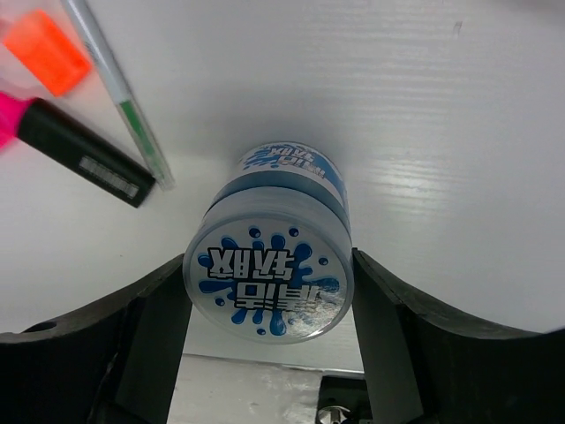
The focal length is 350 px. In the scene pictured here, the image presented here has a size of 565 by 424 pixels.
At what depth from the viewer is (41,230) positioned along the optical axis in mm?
232

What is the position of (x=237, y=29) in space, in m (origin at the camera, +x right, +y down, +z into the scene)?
(-0.022, -0.088, 0.166)

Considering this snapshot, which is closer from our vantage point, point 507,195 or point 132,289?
point 132,289

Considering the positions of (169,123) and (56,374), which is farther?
(169,123)

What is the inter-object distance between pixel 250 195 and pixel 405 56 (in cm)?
10.7

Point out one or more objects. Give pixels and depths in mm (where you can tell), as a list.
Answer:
- round blue-and-white jar (270, 287): 121 mm
- clear pen (124, 97)

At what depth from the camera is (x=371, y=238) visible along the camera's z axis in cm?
21.6

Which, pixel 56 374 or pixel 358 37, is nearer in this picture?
pixel 56 374

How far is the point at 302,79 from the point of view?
17.5 centimetres

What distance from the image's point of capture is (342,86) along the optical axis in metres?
0.17

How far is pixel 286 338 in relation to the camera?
13.1cm

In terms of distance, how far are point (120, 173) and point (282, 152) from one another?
0.10m

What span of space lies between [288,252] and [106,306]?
5.5 cm

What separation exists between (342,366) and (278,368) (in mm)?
51

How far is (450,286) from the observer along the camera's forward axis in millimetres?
229

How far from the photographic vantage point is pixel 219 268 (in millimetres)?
120

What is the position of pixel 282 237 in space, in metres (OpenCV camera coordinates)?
(-0.001, 0.007, 0.113)

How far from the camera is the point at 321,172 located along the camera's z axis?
0.15 meters
